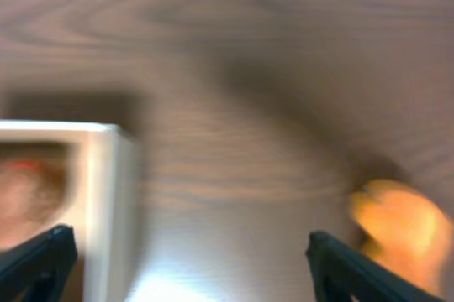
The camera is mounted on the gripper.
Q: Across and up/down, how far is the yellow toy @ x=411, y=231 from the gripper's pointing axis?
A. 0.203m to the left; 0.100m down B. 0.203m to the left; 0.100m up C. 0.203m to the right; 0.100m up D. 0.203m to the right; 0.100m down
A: D
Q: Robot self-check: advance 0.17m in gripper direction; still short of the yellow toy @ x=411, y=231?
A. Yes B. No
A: B
